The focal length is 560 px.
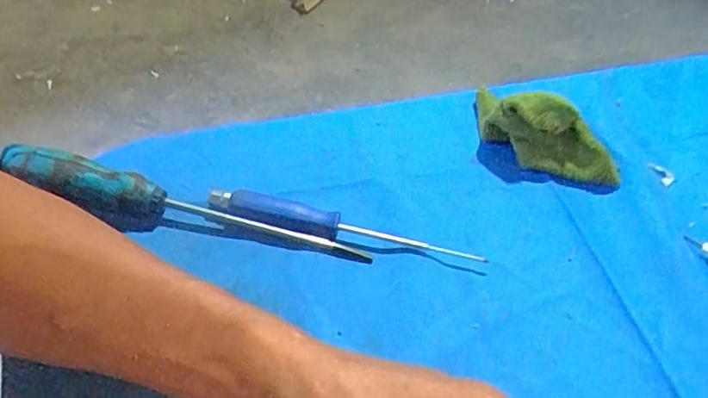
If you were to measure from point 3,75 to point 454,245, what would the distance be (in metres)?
1.474

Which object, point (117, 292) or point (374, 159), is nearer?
point (117, 292)

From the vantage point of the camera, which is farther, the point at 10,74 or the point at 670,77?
the point at 10,74

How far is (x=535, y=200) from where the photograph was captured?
0.428 metres

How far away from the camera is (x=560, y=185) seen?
443 millimetres

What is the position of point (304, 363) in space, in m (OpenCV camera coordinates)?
(-0.021, 0.070, 0.237)

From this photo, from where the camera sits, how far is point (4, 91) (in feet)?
4.589

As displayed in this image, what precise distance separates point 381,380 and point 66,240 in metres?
0.176

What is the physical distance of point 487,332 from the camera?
1.163 feet

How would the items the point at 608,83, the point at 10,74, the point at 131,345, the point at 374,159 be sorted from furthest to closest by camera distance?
the point at 10,74 → the point at 608,83 → the point at 374,159 → the point at 131,345

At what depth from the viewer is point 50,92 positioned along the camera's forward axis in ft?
4.614

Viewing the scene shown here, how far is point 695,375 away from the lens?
0.342 meters

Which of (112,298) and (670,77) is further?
(670,77)

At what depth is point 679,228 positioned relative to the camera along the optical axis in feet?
1.386

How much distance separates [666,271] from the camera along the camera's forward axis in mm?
392

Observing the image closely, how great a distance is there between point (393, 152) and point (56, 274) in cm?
25.9

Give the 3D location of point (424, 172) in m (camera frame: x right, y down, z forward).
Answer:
(0.054, -0.020, 0.430)

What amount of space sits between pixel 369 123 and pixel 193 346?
0.881ft

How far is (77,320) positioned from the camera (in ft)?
0.881

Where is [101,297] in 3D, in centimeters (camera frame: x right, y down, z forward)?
(-12.3, 4.8, 26.9)

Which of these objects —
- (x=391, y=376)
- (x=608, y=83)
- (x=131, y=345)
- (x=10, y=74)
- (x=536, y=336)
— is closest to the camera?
(x=391, y=376)

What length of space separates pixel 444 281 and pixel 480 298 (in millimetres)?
26

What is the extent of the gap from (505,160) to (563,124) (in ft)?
0.172
